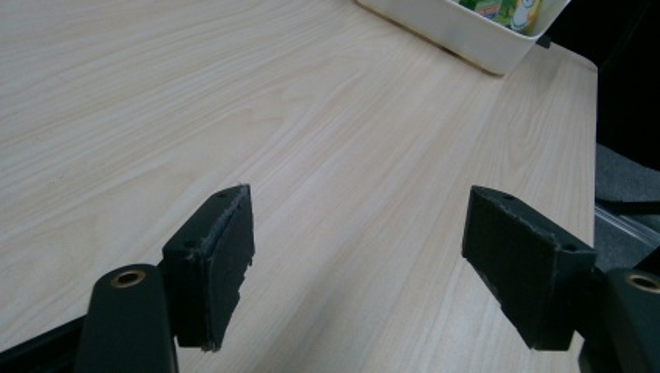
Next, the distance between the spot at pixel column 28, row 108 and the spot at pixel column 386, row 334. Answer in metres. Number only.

0.243

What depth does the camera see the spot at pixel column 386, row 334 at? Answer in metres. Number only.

0.164

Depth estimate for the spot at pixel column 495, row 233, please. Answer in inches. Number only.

3.4

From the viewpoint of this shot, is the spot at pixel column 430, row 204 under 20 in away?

yes

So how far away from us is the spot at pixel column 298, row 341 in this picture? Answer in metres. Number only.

0.153

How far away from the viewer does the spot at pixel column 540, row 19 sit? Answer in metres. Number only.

0.393

